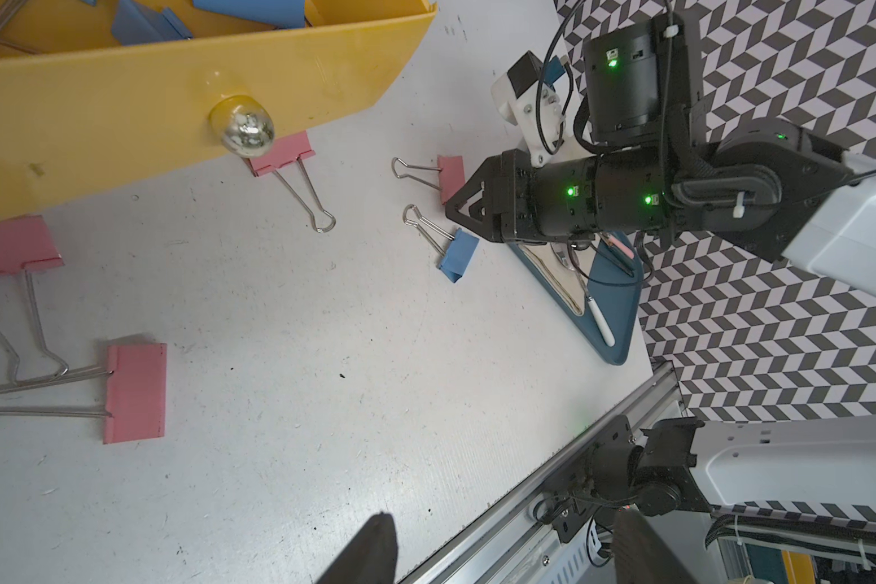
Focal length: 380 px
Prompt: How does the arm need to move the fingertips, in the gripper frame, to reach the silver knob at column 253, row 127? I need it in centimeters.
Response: left 10.2 cm, up 7.9 cm, forward 11.8 cm

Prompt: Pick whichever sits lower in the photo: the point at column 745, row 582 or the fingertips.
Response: the point at column 745, row 582

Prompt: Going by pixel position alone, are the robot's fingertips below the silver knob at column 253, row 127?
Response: yes

